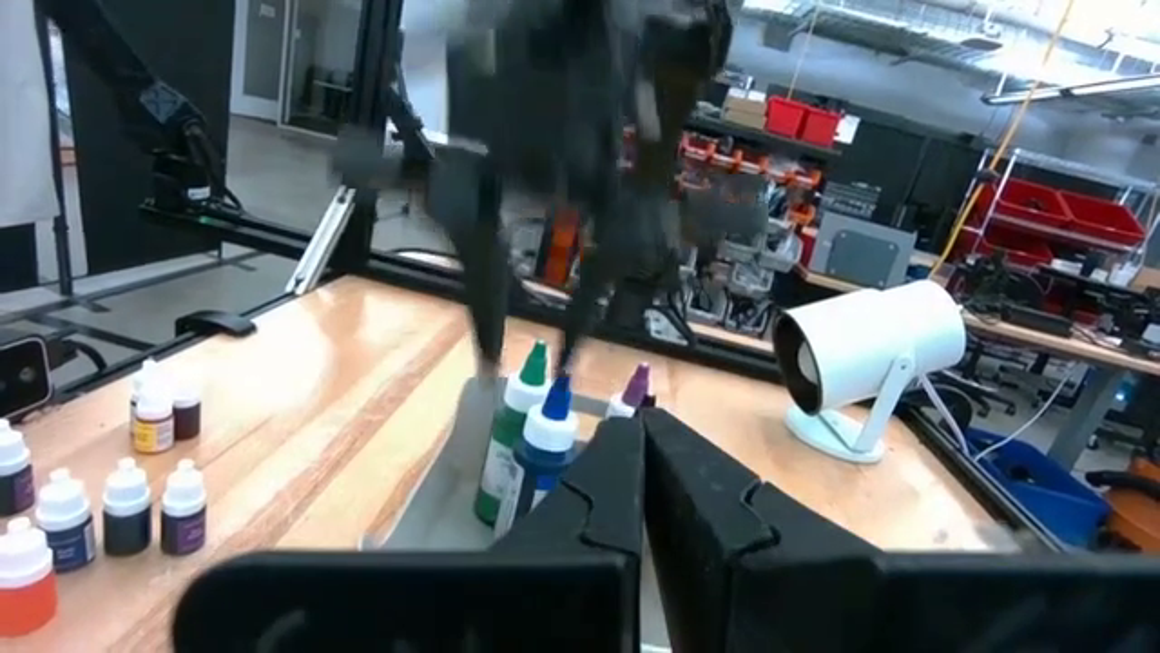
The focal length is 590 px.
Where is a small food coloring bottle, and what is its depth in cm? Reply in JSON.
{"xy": [183, 499], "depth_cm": 28.2}
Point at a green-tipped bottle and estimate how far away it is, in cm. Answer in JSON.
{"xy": [526, 390], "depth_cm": 33.3}
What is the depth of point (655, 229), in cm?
24.1
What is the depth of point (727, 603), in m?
0.06
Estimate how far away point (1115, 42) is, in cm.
373.9
